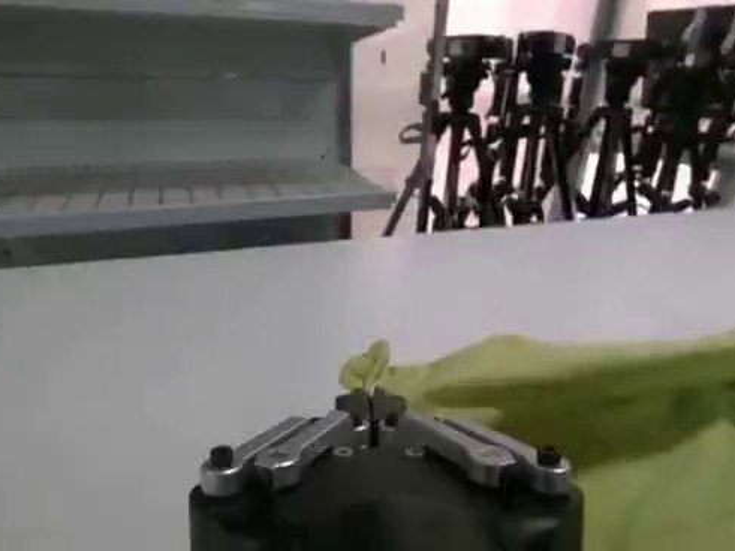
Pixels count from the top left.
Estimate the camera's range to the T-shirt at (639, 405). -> 11.6 inches
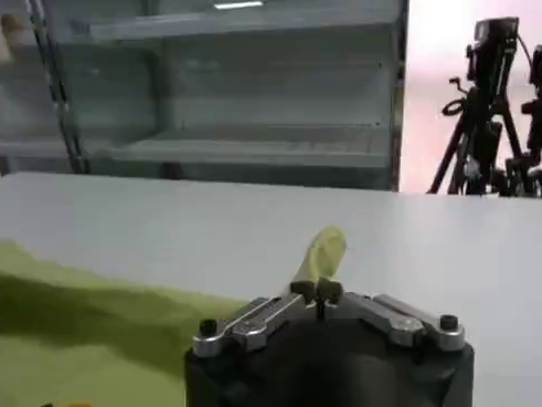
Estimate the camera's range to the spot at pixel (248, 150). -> 44.6 inches
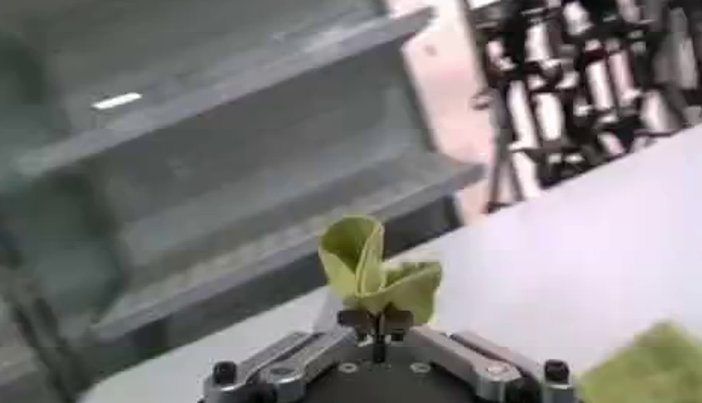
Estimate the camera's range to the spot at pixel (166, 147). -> 52.4 inches
